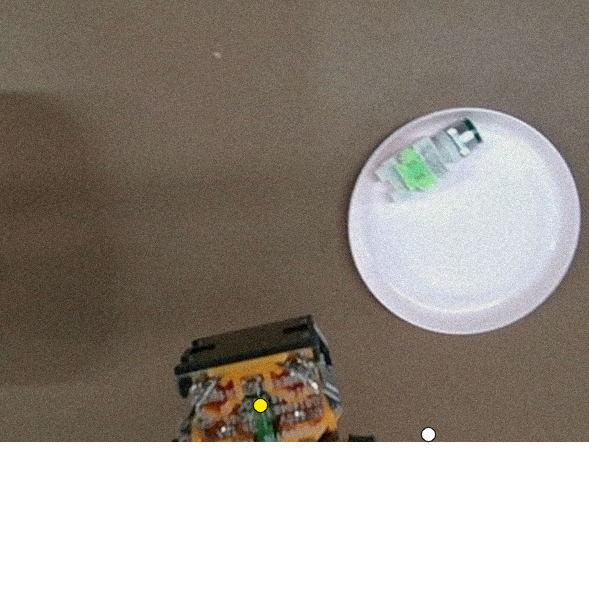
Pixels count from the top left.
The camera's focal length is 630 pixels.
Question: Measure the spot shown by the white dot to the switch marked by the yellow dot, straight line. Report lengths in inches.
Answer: Roughly 17.4 inches.

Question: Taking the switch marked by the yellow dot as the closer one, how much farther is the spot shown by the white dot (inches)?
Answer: Roughly 15.6 inches.

